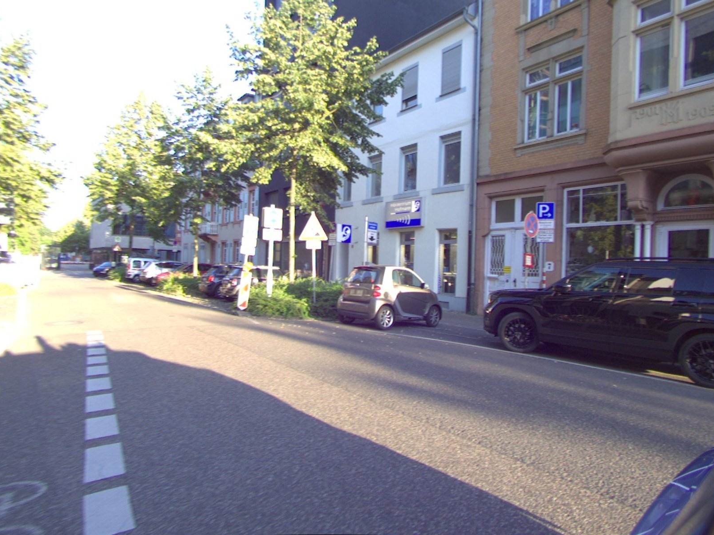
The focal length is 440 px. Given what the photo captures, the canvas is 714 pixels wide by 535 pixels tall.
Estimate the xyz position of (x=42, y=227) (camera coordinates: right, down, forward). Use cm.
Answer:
(-2364, -287, 3178)

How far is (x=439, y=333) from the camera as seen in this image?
1023 cm

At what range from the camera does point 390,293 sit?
10888 mm

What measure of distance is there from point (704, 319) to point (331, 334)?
601 centimetres

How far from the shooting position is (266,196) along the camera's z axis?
92.1 ft

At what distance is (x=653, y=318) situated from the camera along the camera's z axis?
6.86 metres

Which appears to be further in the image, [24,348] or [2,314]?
[2,314]

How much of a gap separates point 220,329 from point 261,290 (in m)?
5.15

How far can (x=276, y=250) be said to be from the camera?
89.8 ft

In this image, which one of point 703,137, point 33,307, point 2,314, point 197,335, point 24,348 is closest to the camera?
point 24,348

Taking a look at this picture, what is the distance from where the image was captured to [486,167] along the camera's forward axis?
1530 centimetres

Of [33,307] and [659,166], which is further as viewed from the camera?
[33,307]

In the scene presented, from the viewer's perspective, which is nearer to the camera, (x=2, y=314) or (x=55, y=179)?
(x=2, y=314)

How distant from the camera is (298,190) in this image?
15.3 meters

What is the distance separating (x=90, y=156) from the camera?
32.4 metres

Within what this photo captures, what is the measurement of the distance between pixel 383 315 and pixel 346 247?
11838mm

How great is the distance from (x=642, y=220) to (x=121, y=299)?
1647 centimetres

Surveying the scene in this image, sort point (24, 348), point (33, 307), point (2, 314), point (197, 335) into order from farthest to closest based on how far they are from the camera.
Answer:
1. point (33, 307)
2. point (2, 314)
3. point (197, 335)
4. point (24, 348)

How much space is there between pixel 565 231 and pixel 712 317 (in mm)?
7175

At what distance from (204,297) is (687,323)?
16.3m

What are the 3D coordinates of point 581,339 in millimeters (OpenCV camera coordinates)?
(3699, 1151, 7620)

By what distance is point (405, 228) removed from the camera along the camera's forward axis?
60.1ft

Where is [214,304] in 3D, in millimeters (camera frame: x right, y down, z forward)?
(-5085, 1261, 15501)
